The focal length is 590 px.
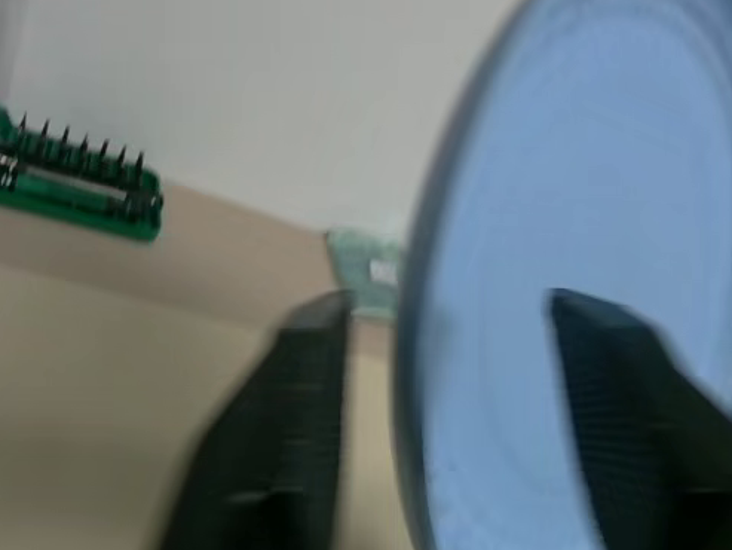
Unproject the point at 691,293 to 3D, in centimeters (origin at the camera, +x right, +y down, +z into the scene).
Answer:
(10.9, 0.6, 18.9)

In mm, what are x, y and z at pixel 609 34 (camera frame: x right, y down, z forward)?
(59, -59, 137)

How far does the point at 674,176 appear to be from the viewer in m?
0.168

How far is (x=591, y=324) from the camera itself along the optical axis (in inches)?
3.39

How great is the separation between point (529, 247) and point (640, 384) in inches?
2.59

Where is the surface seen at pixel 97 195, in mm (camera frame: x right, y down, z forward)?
(-228, -68, 507)

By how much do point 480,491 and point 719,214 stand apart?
0.127 metres

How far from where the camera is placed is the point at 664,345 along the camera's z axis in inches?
3.14

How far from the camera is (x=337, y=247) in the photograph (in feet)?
2.192

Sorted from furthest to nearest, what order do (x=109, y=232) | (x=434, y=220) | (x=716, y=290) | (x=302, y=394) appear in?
(x=109, y=232) → (x=716, y=290) → (x=434, y=220) → (x=302, y=394)

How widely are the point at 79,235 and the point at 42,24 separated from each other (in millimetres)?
192

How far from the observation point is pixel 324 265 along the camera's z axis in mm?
654

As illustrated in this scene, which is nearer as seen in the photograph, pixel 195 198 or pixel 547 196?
pixel 547 196

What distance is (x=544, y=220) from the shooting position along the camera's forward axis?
137 millimetres

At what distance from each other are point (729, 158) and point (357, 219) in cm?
55.3

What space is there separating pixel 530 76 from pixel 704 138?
82mm

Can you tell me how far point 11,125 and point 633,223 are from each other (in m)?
0.538

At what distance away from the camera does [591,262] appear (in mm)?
153

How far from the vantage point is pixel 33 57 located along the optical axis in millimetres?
523

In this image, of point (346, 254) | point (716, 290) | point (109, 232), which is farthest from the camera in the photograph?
point (346, 254)

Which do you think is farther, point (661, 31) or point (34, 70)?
point (34, 70)

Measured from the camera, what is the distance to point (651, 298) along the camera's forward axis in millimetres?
178

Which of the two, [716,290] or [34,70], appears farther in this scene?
[34,70]
